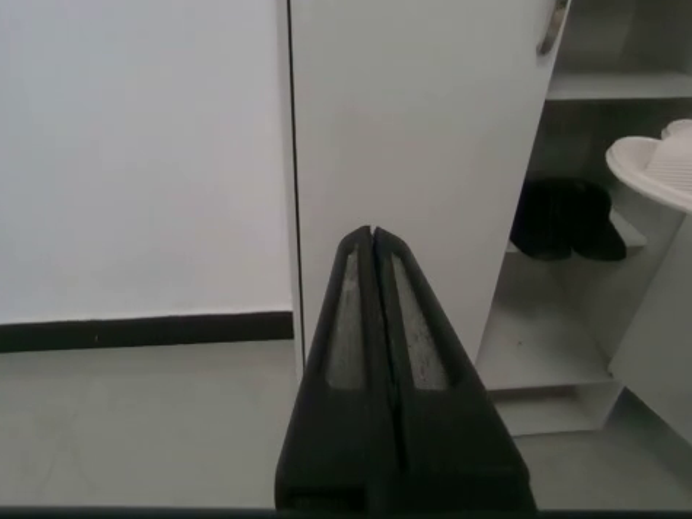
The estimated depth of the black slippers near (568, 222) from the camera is 25.6 in.
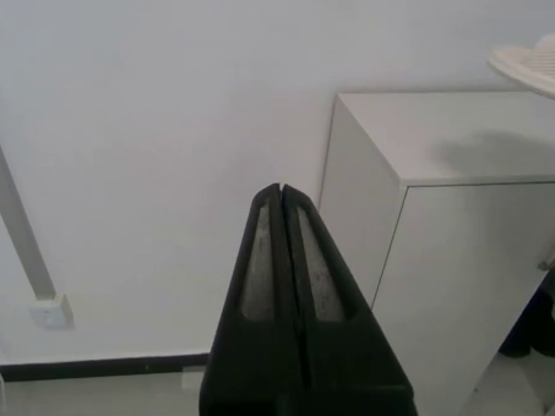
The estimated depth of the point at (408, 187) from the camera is 16.3 in.
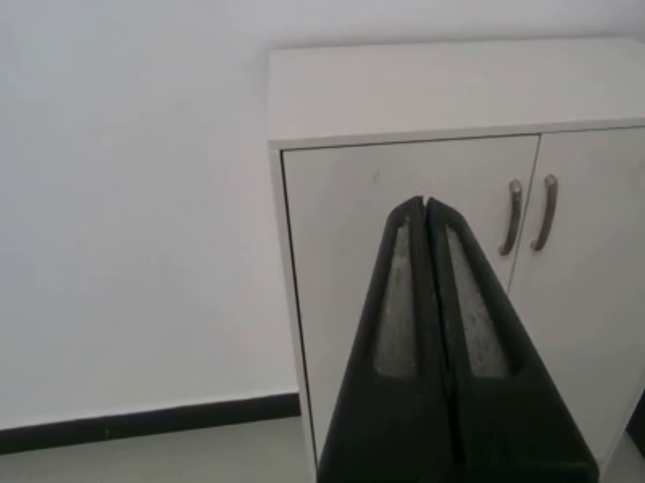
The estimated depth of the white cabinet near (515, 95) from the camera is 19.2 in.
